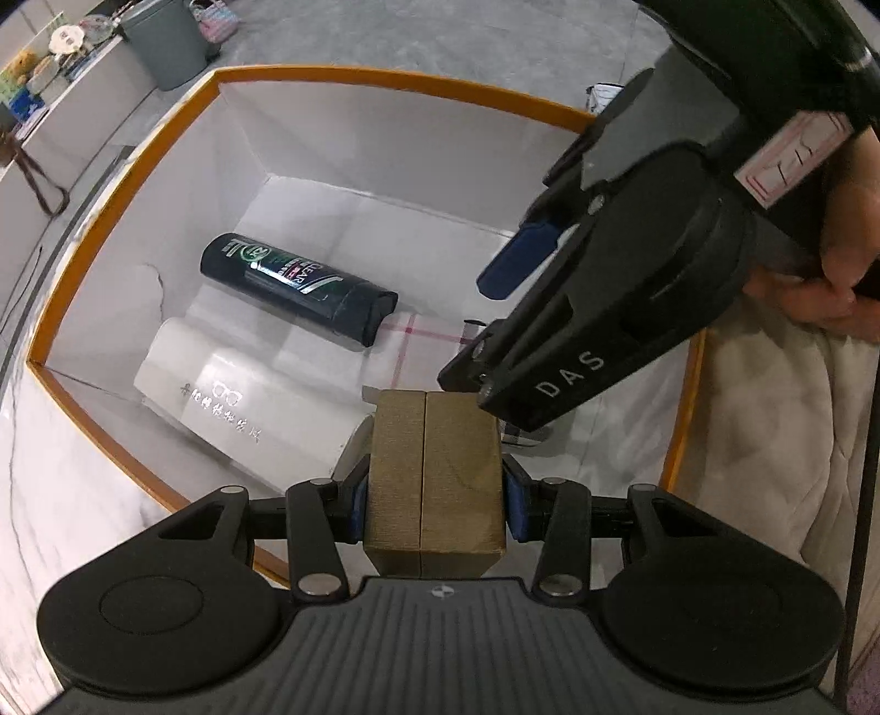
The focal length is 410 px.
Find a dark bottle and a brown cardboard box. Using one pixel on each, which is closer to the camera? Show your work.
Dark bottle: at (340, 301), depth ≈ 20.9 cm
Brown cardboard box: at (435, 502), depth ≈ 11.5 cm
Depths: 11.5 < 20.9
Closer to the camera: brown cardboard box
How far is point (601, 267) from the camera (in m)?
0.07
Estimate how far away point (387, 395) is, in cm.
13.5
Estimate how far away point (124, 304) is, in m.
0.19
